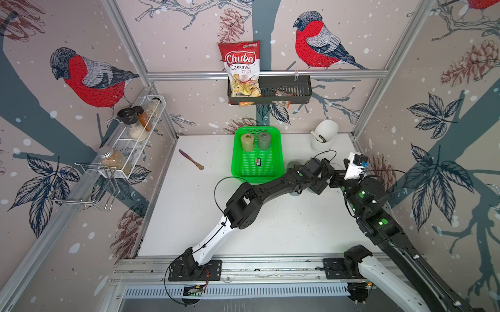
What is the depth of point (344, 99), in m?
1.118
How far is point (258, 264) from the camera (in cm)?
76.6
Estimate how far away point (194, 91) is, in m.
1.066
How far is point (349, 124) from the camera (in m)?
1.235
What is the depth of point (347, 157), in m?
0.608
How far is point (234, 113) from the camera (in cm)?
116.5
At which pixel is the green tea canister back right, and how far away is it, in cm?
(263, 137), 108.6 cm
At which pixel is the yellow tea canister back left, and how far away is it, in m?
(247, 139), 1.085 m
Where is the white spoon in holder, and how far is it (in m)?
(319, 139), 1.064 m
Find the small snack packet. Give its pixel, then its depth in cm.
(280, 93), 92.5 cm
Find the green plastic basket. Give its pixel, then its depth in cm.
(257, 156), 110.7 cm
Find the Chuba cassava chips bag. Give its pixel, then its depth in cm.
(243, 73), 85.1 cm
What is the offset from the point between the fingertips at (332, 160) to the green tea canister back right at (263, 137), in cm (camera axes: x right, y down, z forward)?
-24.2, -10.8, 37.9
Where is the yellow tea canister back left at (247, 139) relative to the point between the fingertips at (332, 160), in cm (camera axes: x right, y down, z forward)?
-33.4, -9.9, 37.8
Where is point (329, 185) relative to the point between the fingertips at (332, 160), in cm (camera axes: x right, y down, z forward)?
-3.5, 8.4, -6.1
